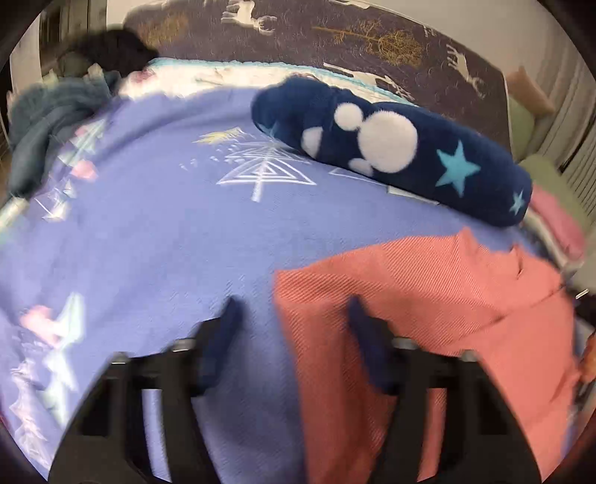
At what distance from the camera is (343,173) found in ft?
0.745

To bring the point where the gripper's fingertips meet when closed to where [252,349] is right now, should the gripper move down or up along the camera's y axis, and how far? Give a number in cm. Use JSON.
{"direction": "down", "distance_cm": 1.8}

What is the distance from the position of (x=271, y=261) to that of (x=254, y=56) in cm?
74.9

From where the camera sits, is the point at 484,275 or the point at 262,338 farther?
the point at 484,275

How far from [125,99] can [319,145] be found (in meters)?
0.603

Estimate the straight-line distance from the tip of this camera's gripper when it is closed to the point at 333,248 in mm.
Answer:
44

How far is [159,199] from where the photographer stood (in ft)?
0.677

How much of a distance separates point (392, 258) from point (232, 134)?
28.1 centimetres

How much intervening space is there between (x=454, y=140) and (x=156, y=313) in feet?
0.965

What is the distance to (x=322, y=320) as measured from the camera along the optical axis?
0.106m

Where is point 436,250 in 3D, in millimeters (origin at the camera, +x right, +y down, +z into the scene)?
(100, 6, 142)

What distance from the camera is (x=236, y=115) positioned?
1.217 ft

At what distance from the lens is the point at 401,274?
0.127 m

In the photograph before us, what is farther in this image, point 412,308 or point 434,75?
point 434,75

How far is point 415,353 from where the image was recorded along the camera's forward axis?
6.8cm

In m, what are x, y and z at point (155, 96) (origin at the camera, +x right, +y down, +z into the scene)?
(-0.353, -0.367, 0.413)

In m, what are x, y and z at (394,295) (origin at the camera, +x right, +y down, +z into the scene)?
(0.055, 0.030, 0.118)

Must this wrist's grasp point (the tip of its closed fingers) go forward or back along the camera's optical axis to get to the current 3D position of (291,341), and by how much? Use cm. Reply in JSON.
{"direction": "back", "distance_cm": 3.0}

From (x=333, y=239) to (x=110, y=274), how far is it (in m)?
0.204

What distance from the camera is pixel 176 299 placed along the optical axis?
125 millimetres

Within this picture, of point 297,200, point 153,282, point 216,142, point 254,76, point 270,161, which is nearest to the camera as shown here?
point 153,282

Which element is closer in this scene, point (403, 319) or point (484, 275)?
point (403, 319)

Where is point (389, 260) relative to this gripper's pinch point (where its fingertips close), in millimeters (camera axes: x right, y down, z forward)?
(57, -23, 1)

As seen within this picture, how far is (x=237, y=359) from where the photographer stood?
99 mm

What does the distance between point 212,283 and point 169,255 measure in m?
0.049

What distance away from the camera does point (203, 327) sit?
84 millimetres

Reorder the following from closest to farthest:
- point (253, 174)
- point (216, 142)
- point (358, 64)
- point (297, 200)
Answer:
point (297, 200)
point (253, 174)
point (216, 142)
point (358, 64)
